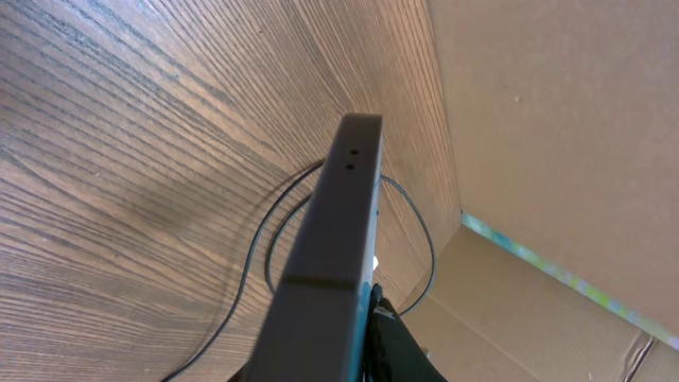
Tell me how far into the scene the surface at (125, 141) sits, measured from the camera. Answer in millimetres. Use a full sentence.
From where the picture was taken, the surface at (125, 141) is about 240 millimeters away.
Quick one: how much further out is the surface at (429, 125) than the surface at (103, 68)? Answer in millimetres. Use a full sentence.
The extra depth of the surface at (429, 125) over the surface at (103, 68) is 325 millimeters.
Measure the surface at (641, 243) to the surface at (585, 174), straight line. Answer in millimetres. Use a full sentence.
Taking depth into account, the surface at (641, 243) and the surface at (585, 174) are 153 millimeters apart.
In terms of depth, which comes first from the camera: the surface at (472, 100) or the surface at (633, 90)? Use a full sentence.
When the surface at (472, 100) and the surface at (633, 90) are compared by distance to the camera, the closer is the surface at (633, 90).
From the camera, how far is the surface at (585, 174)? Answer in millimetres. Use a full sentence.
The camera sees the surface at (585, 174) at a depth of 460 millimeters.
